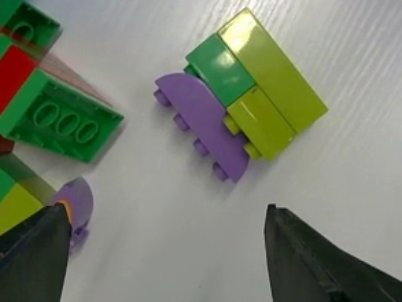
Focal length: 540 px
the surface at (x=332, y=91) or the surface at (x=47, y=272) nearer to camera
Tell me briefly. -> Closer: the surface at (x=47, y=272)
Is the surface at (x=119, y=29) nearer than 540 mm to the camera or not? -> yes
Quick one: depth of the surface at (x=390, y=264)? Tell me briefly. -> 291 mm, roughly.
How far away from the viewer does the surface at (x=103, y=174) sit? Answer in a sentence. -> I'd estimate 295 mm.
